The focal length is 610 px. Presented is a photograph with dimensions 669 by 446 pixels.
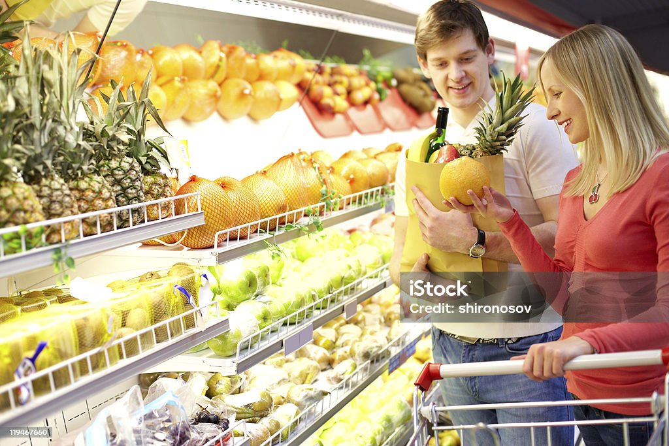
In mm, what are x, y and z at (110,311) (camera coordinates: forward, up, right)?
(1567, -229, -577)

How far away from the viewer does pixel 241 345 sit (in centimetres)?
214

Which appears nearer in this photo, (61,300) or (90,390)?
(90,390)

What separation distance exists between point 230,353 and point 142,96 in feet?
2.90

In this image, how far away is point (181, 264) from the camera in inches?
75.4

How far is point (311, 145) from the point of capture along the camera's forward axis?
149 inches

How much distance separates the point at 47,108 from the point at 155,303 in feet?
1.94

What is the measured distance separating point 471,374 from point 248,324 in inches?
34.7

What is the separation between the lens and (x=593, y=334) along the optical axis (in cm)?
156

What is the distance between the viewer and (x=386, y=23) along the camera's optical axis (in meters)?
3.60

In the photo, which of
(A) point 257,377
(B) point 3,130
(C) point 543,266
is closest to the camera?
(B) point 3,130

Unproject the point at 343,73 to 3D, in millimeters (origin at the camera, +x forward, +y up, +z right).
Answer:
(4066, 1002, 59)

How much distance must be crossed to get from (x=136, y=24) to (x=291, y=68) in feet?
3.54

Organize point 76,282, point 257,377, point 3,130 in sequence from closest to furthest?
point 3,130 → point 76,282 → point 257,377

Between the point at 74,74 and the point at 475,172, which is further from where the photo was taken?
the point at 475,172

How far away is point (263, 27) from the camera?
9.65 feet

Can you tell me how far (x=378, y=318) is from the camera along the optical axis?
367 cm

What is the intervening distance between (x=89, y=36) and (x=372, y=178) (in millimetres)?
1472

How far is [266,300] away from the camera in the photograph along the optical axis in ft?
7.69

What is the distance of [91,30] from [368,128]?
2.33 m

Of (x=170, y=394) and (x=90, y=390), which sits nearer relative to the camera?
(x=90, y=390)

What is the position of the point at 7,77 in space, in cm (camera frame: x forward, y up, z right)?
(148, 35, -79)

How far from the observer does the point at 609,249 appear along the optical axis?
176 cm
